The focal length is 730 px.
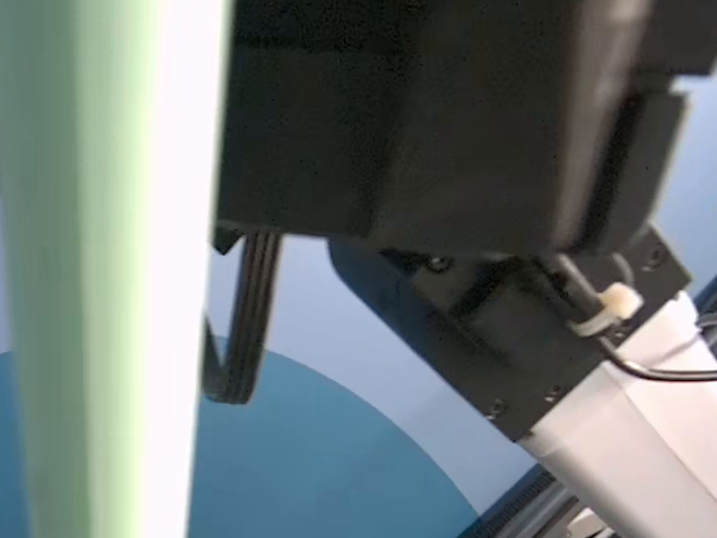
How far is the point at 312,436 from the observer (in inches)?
24.84

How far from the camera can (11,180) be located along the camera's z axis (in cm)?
3.6

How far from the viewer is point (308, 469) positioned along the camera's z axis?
0.641 meters

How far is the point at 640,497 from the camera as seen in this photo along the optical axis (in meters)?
0.295

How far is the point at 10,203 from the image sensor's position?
36mm

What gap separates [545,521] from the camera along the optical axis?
68.4cm

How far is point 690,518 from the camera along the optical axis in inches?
12.13
